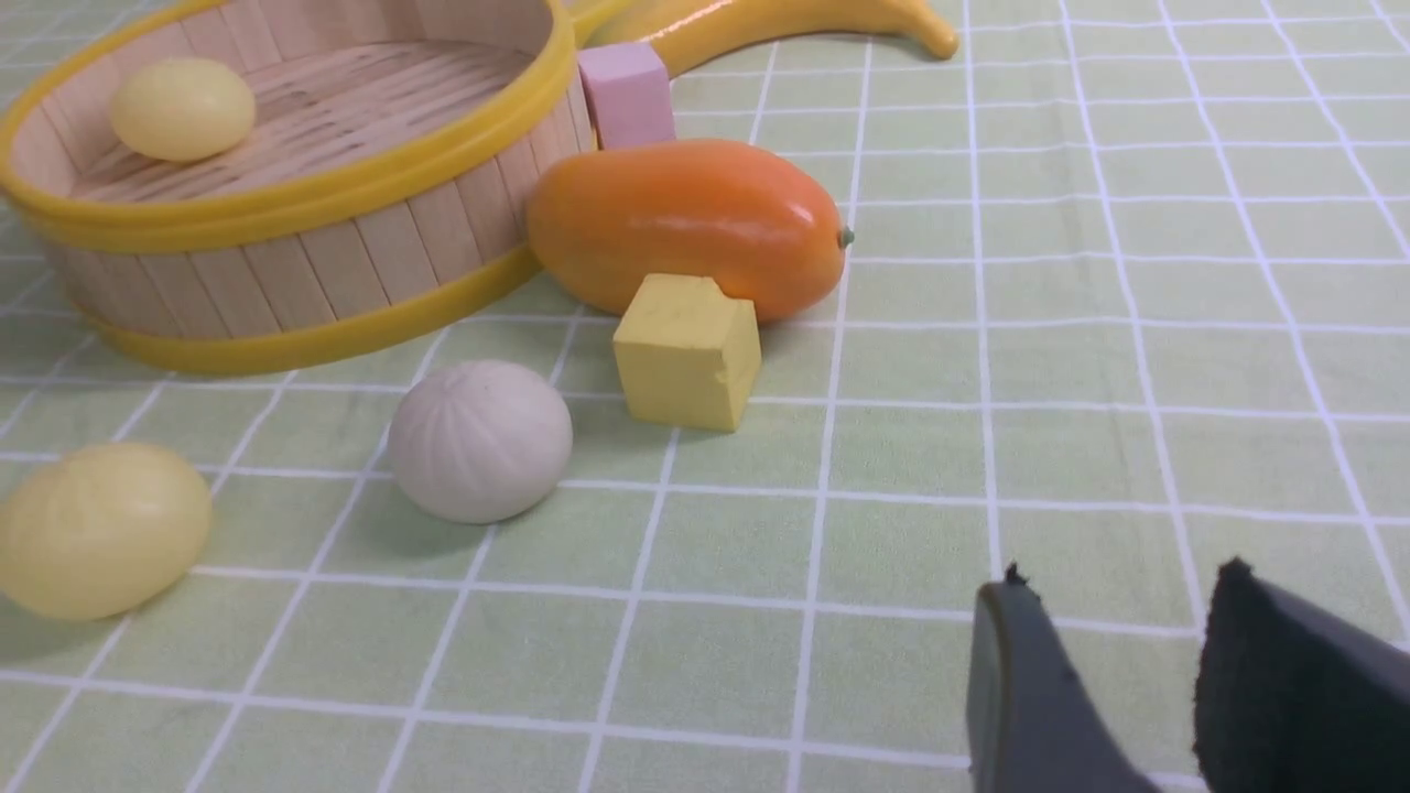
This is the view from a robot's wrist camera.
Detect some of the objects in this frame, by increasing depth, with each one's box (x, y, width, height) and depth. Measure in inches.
yellow potato: [0, 443, 213, 178], 10.2 in
yellow cube block: [612, 274, 149, 158], 11.3 in
orange papaya: [524, 139, 329, 185], 12.0 in
yellow wooden basket: [0, 0, 627, 376], 12.6 in
yellow potato: [109, 57, 148, 105], 15.5 in
pink block: [578, 42, 98, 108], 16.4 in

